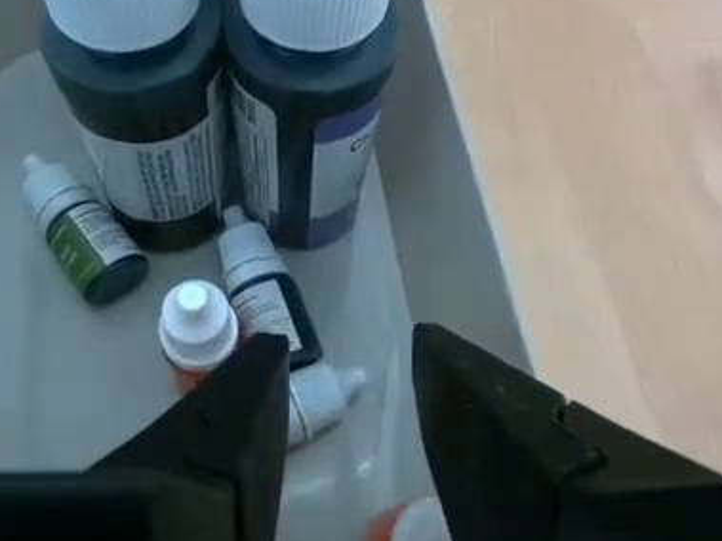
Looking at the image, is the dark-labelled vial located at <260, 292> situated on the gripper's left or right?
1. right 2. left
2.
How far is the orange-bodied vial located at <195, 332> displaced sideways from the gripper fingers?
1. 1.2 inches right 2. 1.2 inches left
2.
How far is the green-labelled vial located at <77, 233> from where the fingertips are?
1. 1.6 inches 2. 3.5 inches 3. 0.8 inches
2.
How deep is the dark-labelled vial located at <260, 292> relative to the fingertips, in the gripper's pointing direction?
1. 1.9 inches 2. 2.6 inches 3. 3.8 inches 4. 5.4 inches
1.
